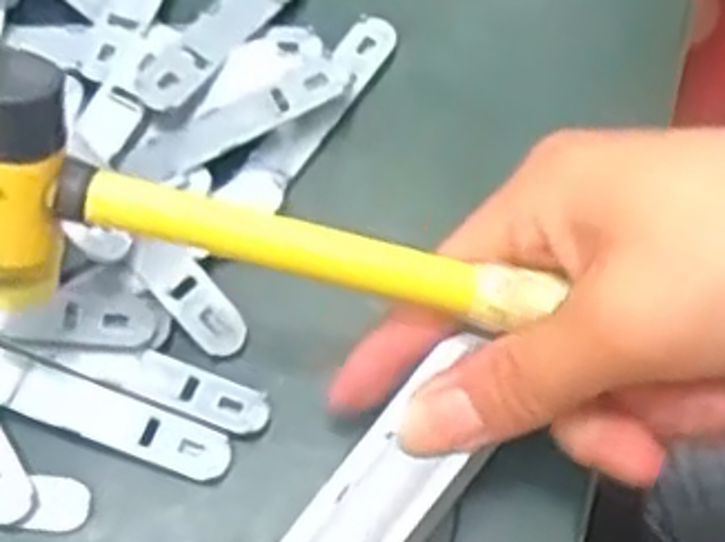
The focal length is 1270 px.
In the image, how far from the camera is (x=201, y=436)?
36.1 centimetres

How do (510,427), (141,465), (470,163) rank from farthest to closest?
(470,163) → (141,465) → (510,427)

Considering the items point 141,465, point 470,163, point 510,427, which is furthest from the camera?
point 470,163

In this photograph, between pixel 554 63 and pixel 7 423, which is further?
pixel 554 63

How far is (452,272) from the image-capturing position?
31.7 cm

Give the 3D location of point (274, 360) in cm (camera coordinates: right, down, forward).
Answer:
(-2.6, 2.6, 37.4)

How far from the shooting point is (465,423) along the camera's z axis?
1.025ft

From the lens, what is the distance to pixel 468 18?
0.427 metres

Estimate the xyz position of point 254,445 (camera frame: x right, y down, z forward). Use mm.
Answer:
(-31, 50, 363)

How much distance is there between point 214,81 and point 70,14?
55 mm

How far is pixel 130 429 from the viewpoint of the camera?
0.359 m

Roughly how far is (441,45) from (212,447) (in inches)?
6.05

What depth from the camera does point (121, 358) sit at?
366mm

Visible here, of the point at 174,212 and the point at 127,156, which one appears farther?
the point at 127,156

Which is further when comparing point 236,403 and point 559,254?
point 236,403

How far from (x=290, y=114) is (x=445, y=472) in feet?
0.426

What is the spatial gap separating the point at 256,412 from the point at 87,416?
0.047 meters

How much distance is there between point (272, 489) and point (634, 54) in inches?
7.52

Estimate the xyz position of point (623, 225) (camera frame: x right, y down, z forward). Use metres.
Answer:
(0.060, -0.011, 0.292)

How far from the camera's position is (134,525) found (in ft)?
1.162

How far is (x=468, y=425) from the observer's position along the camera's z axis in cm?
31.2

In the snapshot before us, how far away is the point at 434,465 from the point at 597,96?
163mm

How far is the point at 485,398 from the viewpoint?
12.21 inches
